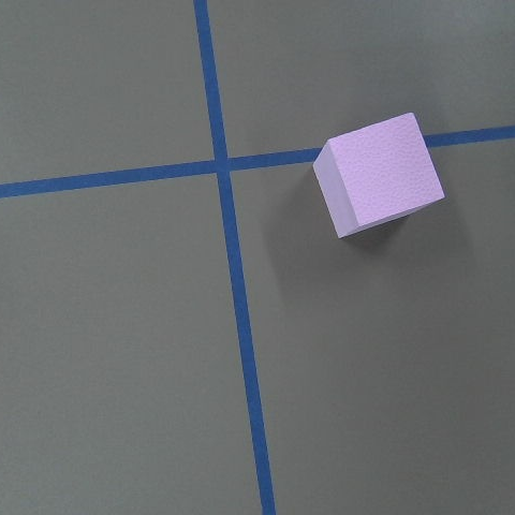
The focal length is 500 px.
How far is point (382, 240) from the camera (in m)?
0.379
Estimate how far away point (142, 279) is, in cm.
36.5
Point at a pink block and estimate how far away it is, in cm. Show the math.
Position in the image: (376, 174)
Edges: (360, 129), (392, 219)
Size in the image = sqrt((392 - 360)**2 + (219 - 129)**2) = 96 px
True size ~ 6.1 cm
Depth = focal length * true size / size in the image = 500 * 6.1 / 96 = 31.8 cm
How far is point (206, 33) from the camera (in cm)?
37.9
